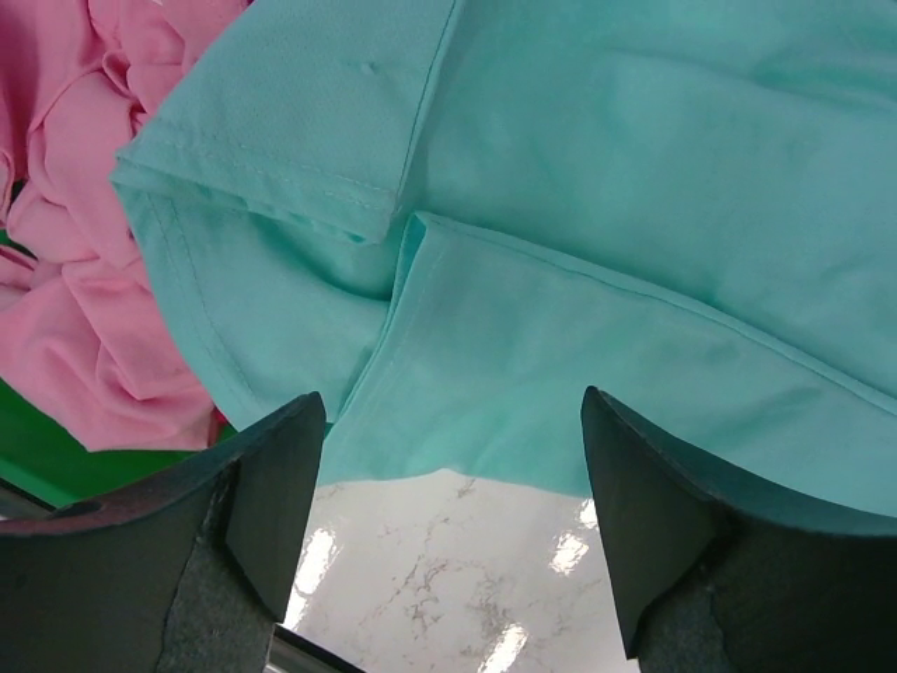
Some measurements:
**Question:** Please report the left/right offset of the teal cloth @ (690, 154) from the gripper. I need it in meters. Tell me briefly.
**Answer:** The off-center distance of the teal cloth @ (690, 154) from the gripper centerline is 0.107 meters right.

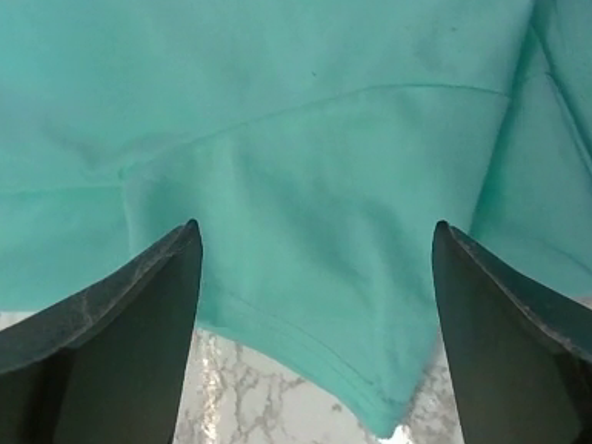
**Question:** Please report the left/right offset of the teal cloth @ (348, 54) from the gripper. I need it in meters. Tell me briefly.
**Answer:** The off-center distance of the teal cloth @ (348, 54) from the gripper centerline is 0.014 meters right.

